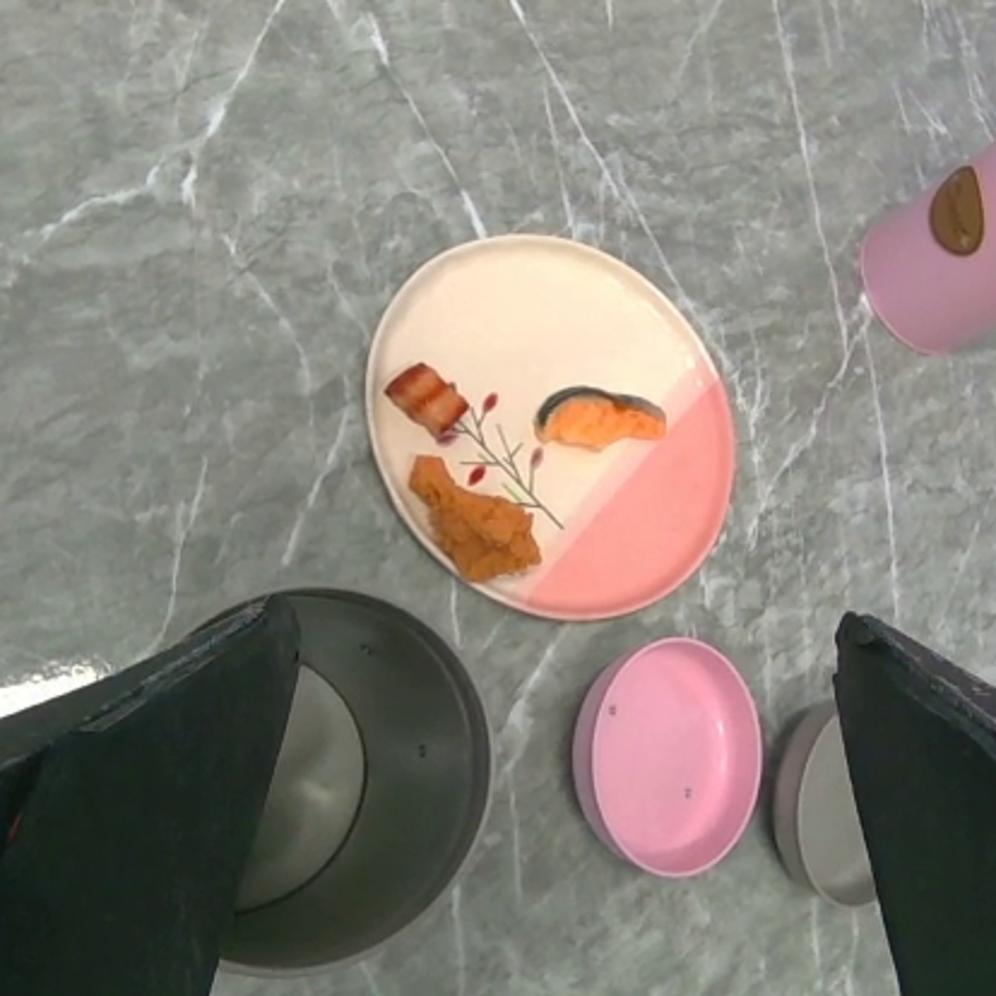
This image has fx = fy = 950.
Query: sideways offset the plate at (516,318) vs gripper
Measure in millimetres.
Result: Should be 43 millimetres left.
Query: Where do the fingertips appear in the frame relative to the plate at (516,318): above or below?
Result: In the frame, the fingertips are below the plate at (516,318).
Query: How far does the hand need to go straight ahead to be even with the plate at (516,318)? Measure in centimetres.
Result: Estimated 31.6 centimetres.
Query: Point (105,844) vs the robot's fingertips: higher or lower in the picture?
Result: Point (105,844) is lower in the picture.
